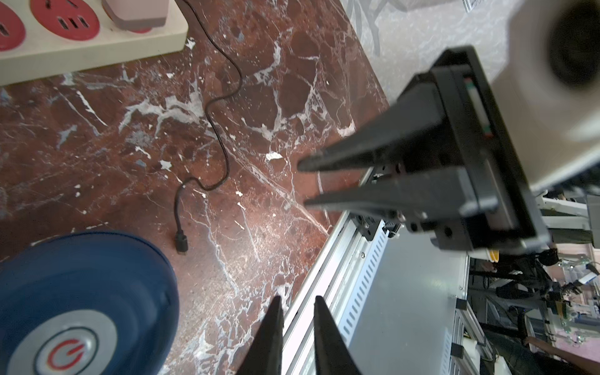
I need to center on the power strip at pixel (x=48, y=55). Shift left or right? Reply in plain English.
To reach the power strip at pixel (x=48, y=55), the hand has to go left.

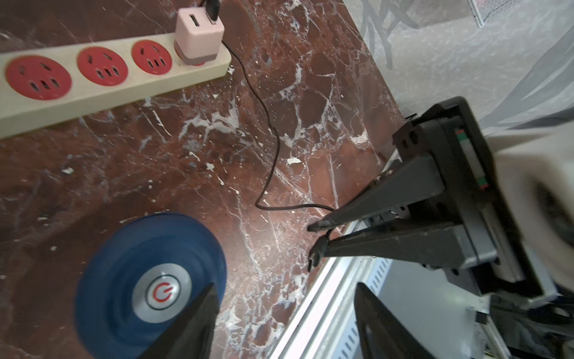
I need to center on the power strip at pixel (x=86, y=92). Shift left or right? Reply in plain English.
To reach the power strip at pixel (x=86, y=92), the hand has to go left.

